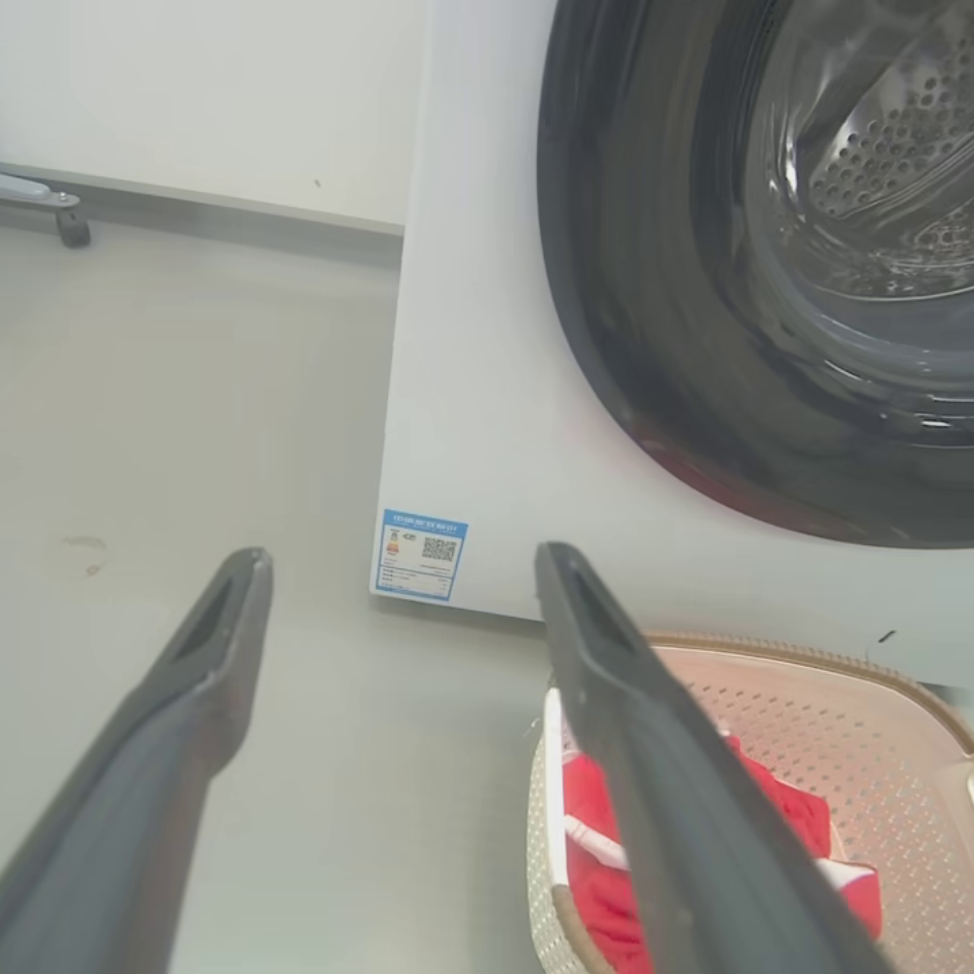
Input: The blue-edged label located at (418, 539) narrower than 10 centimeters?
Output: Yes
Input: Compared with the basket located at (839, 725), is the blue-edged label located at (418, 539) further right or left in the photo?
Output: Left
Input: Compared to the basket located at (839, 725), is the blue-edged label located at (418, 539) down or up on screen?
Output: Up
